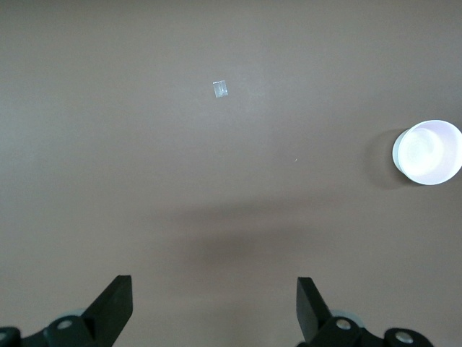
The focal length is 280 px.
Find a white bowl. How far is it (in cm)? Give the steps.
Position in the image: (427, 151)
Opposite edges: (427, 121), (427, 184)
Apparent size = 184 - 121 = 63 px
Physical size ~ 12.0 cm
Depth = focal length * physical size / apparent size = 280 * 12.0 / 63 = 53.3 cm
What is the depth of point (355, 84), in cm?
53.7
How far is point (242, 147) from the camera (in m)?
0.563
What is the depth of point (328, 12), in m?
0.520
